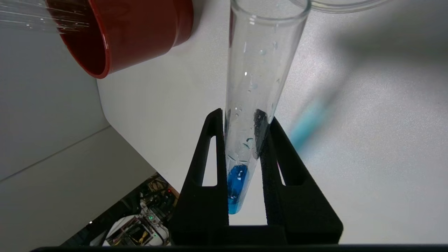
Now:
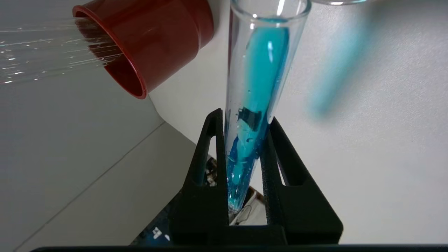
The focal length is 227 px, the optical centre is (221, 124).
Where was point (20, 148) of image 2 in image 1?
out of view
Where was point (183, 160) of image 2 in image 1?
[119, 173]
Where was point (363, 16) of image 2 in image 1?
[334, 43]
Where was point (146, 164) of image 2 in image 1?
[75, 170]
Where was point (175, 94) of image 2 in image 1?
[130, 95]
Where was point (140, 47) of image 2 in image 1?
[116, 19]
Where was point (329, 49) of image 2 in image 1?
[300, 68]
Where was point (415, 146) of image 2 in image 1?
[358, 169]
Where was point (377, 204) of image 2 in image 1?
hidden
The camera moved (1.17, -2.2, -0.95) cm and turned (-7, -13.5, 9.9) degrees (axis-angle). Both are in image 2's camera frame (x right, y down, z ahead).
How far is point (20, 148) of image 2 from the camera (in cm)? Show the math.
In image 1: out of view, so can't triangulate
Depth ≈ 34.9 cm
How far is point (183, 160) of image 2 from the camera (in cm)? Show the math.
In image 1: (119, 173)
Lens distortion: small
Corrected for the turn = (119, 173) rotated by (7, 13.5, -9.9) degrees = (186, 153)
Parallax in y = 153 - 160 = -7 px, too small to triangulate
Depth ≈ 76.6 cm
